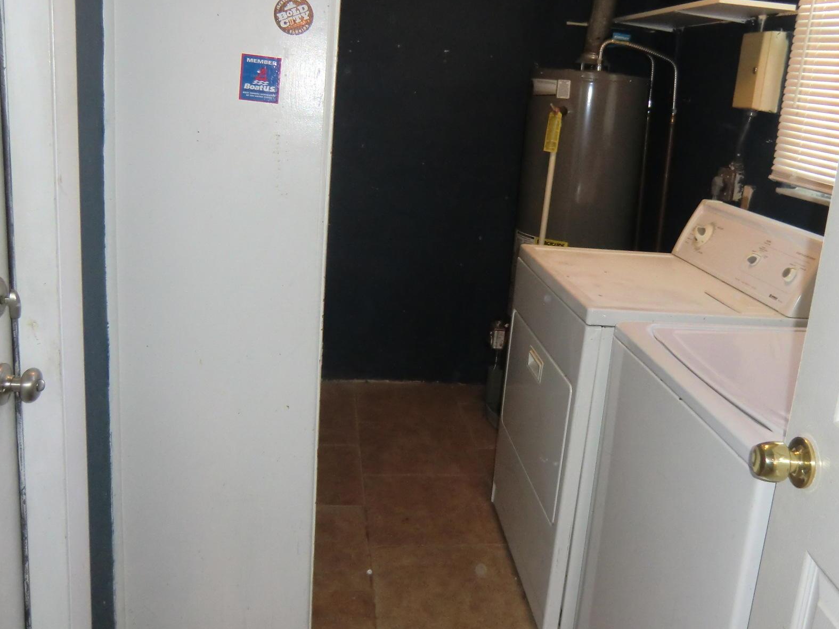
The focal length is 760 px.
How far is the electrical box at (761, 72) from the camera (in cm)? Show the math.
Endpoints: (769, 30), (757, 111)
Real span: about 27.6 cm
Span in the image = sqrt((769 - 757)^2 + (111 - 30)^2) = 82 px
Depth = focal length * real span / span in the image = 760 * 27.6 / 82 = 255.8 cm
